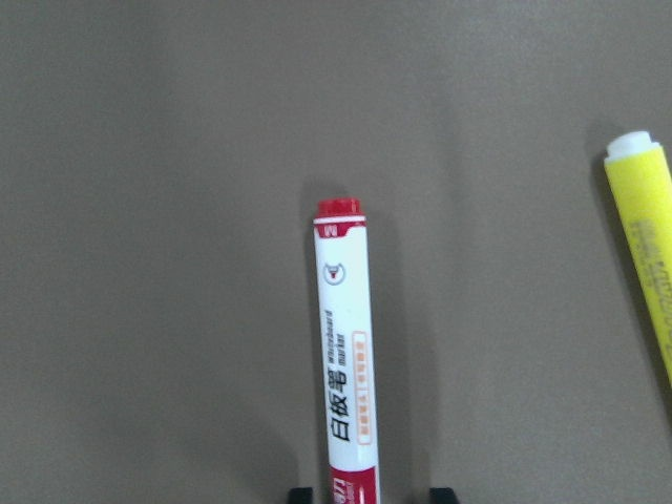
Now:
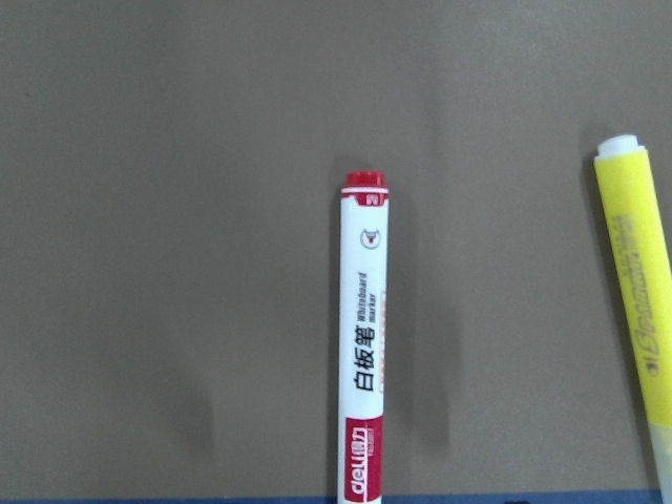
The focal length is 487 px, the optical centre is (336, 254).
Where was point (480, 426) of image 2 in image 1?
[503, 464]
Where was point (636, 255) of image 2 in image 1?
[661, 263]
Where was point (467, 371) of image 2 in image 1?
[484, 403]
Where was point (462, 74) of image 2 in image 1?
[450, 80]
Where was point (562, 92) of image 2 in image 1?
[561, 91]
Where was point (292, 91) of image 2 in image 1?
[267, 115]
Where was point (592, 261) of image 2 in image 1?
[611, 273]
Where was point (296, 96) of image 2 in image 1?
[272, 119]
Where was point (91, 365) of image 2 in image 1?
[75, 428]
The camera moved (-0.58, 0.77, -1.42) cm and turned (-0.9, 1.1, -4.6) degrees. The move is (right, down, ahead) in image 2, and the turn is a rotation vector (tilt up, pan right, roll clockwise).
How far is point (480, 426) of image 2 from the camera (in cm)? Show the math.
Same point in image 1: (503, 464)
Lens distortion: small
Corrected for the turn = (503, 464) rotated by (0.9, -1.1, 4.6) degrees = (475, 466)
Shift in y = 466 - 426 = 40 px
Pixels from centre = 466 - 254 = 212 px
Depth = (focal length * move down - pixels from centre * move ahead) / shift = (487 * 0.77 - 212 * (-1.42)) / 40 = (374.99 - (-301.04)) / 40 = 676.03 / 40 = 16.9 cm
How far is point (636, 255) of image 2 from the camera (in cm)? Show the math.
Same point in image 1: (661, 263)
Lens distortion: small
Corrected for the turn = (661, 263) rotated by (0.9, -1.1, 4.6) degrees = (646, 281)
Shift in y = 281 - 255 = 26 px
Pixels from centre = 281 - 254 = 27 px
Depth = (focal length * move down - pixels from centre * move ahead) / shift = (487 * 0.77 - 27 * (-1.42)) / 26 = (374.99 - (-38.34)) / 26 = 413.33 / 26 = 15.9 cm
